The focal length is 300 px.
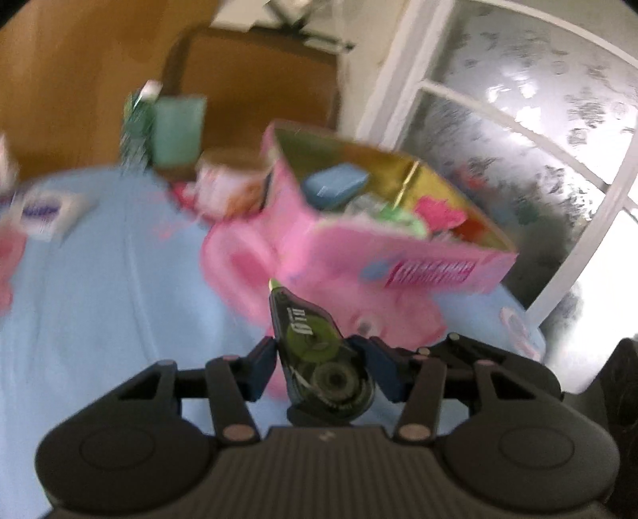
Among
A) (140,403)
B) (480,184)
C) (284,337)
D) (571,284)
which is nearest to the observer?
(140,403)

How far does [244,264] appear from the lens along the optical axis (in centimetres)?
24.9

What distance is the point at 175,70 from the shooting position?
335mm

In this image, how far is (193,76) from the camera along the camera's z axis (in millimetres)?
356

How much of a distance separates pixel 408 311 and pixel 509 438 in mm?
231

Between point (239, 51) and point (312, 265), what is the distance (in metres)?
0.398

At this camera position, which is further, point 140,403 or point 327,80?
point 327,80

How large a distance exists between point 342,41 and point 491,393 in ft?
2.135

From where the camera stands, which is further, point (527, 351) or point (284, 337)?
point (527, 351)

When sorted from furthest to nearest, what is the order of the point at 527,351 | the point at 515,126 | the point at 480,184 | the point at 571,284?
1. the point at 480,184
2. the point at 515,126
3. the point at 571,284
4. the point at 527,351

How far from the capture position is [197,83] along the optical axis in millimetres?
368

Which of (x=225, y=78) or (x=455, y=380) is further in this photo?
(x=225, y=78)

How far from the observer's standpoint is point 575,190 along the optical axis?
0.371m

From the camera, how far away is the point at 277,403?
169 millimetres

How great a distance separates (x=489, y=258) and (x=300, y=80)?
0.443 meters

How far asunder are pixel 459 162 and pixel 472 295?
345mm

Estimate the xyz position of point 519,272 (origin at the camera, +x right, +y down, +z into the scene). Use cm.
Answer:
(37.9, -0.4, 49.7)

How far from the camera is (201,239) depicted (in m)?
0.261

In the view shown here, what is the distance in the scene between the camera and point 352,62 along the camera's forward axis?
524mm

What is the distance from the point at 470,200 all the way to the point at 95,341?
0.637m

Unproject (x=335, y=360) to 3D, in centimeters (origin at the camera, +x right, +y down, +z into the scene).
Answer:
(0.5, 4.3, 14.6)

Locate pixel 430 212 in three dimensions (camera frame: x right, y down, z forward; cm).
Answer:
(15.6, -9.3, 42.1)

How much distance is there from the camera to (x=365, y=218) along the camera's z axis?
1.103 feet
